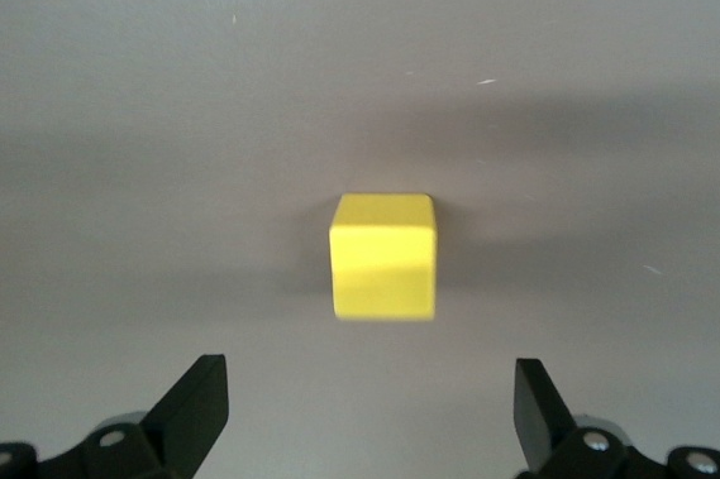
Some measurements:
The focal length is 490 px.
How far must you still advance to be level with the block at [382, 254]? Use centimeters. approx. 6.5 centimeters
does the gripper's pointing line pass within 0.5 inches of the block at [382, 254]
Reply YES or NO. NO
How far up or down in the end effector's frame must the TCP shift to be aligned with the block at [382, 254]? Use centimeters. up by 2.4 centimeters
